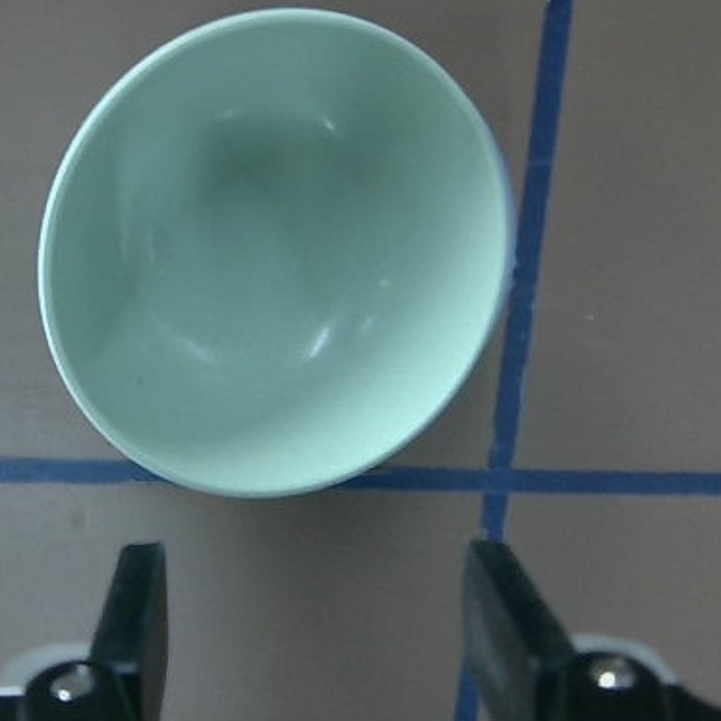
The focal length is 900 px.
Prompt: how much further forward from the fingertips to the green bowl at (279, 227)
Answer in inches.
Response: 6.0

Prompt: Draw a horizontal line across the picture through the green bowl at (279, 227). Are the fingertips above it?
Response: no

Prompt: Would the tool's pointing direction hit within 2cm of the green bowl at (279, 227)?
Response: no

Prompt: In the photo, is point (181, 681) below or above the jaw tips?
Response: below

